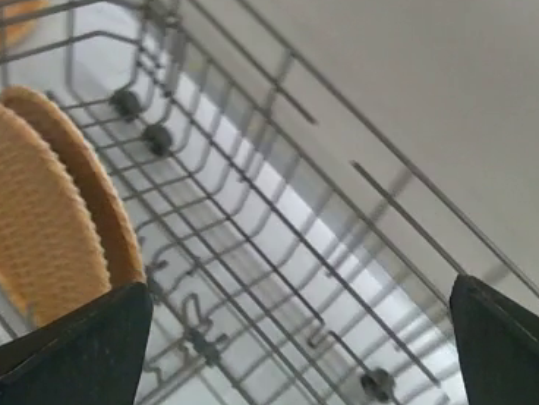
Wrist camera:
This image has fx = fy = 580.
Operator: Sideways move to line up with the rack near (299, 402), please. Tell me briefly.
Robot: About 0.013 meters to the left.
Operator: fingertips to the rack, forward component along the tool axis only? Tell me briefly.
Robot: The rack is 0.126 meters ahead.
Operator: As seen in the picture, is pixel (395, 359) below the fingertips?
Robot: Yes.
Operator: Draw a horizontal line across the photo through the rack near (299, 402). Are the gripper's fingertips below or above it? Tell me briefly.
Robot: In the photo, the gripper's fingertips are above the rack near (299, 402).
